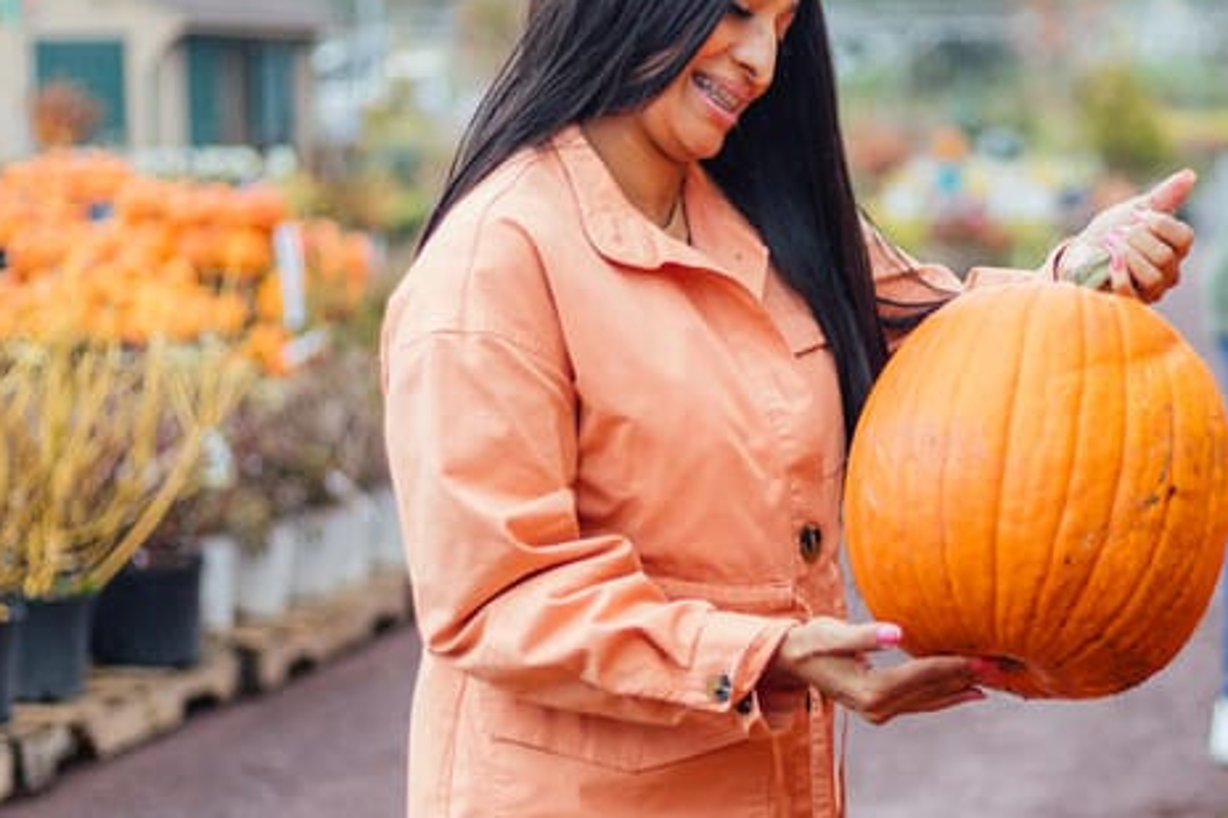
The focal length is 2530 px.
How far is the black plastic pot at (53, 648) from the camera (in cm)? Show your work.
Edge pixels: (55, 597), (55, 702)
Physical size ≈ 30.5 cm
Size in the image = 702 − 597 = 105 px
Depth = focal length × physical size ÷ size in the image = 2530 × 30.5 ÷ 105 = 734.9 cm
